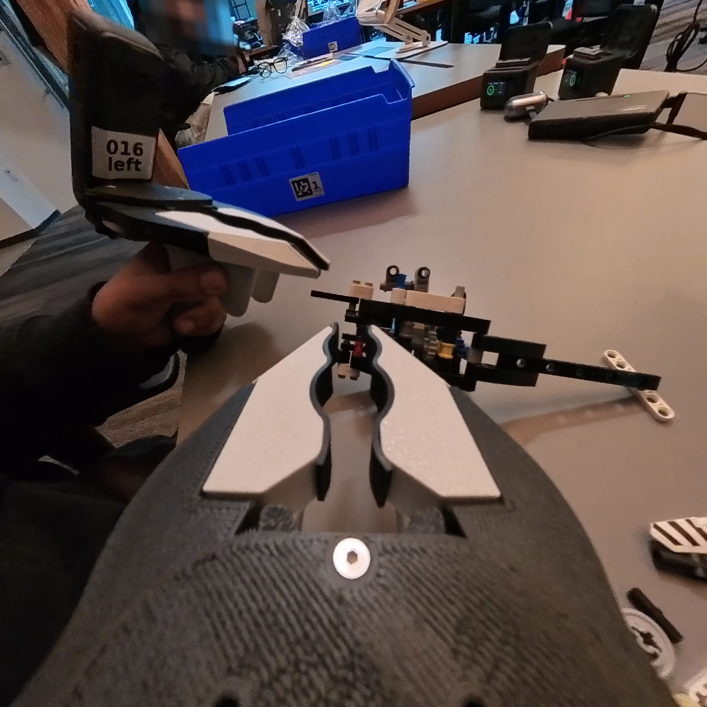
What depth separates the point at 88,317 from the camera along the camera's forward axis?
0.241 m

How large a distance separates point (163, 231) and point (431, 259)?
0.220 meters

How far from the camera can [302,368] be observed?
0.101 meters

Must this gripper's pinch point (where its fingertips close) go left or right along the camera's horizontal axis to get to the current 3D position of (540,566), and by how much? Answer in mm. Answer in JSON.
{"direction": "right", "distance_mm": 33}

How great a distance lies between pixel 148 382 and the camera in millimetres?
306

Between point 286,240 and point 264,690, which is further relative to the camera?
point 286,240

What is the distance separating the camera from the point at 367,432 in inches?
7.40

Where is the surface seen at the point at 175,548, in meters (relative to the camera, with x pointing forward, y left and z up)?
(0.054, 0.033, -0.036)

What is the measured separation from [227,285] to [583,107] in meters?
0.491

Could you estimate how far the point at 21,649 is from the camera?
0.142 meters

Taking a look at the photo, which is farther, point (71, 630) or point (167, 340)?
point (167, 340)

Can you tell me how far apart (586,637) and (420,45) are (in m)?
1.362

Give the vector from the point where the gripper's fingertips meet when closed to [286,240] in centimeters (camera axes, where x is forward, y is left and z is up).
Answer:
(3.9, 4.3, 5.9)

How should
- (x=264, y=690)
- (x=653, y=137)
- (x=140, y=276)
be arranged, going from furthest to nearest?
(x=653, y=137) → (x=140, y=276) → (x=264, y=690)

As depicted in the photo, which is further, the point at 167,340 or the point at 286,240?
the point at 167,340

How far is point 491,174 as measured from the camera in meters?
0.371

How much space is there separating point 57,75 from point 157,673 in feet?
18.535

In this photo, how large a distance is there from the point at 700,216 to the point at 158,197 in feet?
1.387

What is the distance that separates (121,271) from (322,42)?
5.941 feet

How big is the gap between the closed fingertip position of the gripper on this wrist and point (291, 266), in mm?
56

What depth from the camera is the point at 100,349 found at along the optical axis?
247mm

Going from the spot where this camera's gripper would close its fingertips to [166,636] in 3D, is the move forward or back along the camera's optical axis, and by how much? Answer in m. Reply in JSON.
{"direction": "back", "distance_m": 0.111}

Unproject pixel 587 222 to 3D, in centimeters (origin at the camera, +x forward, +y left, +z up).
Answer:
(27.4, -21.7, 12.1)

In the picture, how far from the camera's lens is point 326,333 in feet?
0.402

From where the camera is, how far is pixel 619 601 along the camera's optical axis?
119 mm

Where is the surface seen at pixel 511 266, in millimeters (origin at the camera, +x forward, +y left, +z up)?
(258, -137, 75)

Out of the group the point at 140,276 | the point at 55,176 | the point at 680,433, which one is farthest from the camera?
the point at 55,176
